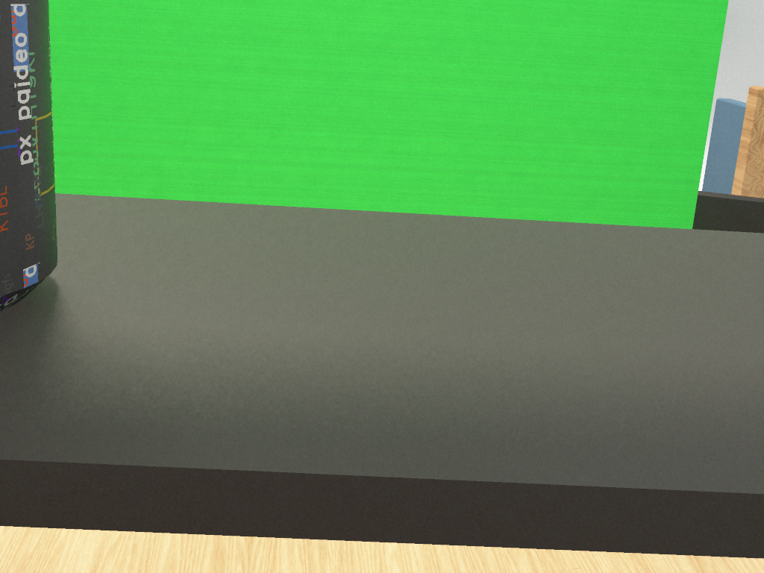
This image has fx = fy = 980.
Prompt: Is distance camera to the point at <102, 141> smaller than 200 centimetres?
Response: yep

Prompt: Can you tell if the point at <689, 59> is more than 50 centimetres away from the camera?
Response: yep

Prompt: From the camera, how far is the point at <158, 441>? Report lengths in cm. Tell me briefly.
Response: Roughly 15.5 centimetres from the viewpoint.

Prompt: does the point at <512, 72> exceed 43 centimetres in distance from the camera
Response: yep

